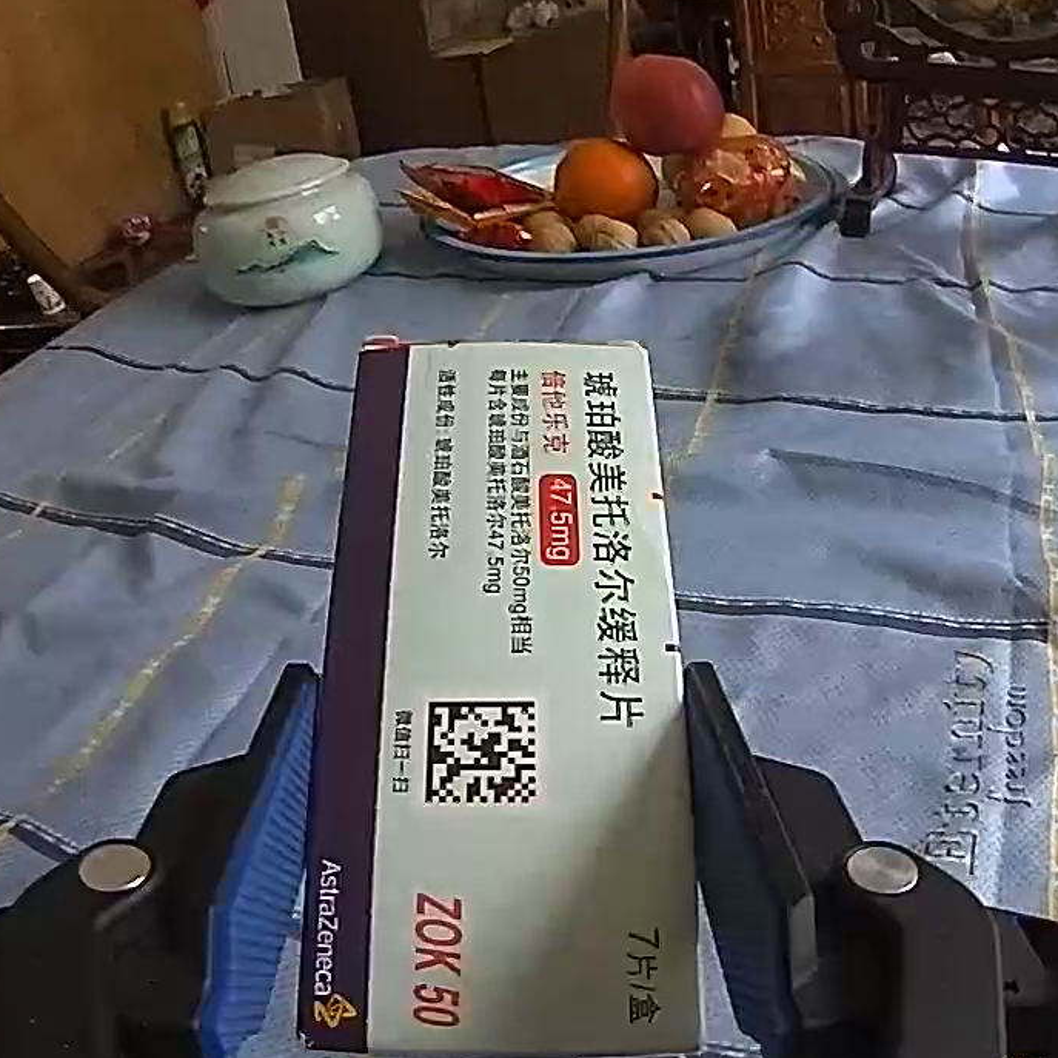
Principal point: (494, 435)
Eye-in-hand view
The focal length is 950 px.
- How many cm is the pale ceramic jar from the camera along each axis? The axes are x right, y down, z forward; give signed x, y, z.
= (-14.7, -15.0, 61.2)
